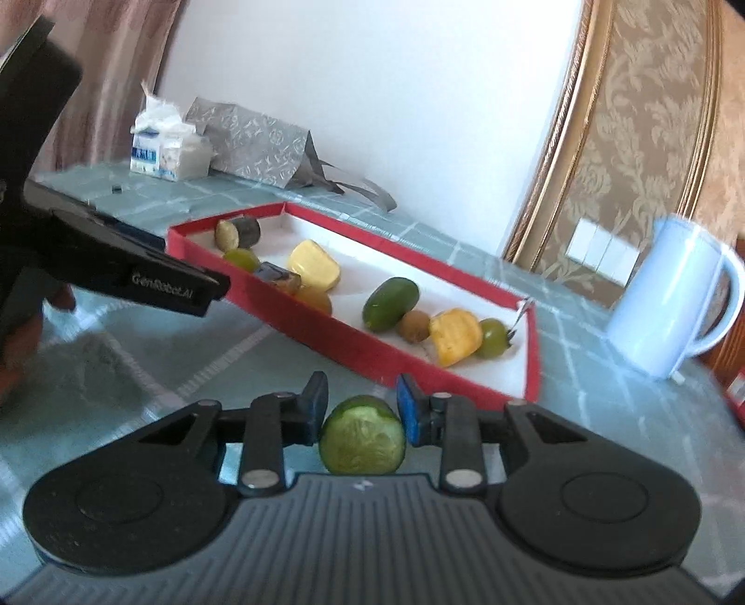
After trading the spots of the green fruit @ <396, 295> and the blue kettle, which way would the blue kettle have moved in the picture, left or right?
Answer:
left
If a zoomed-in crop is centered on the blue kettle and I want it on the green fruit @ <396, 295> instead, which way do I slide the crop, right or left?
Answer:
left
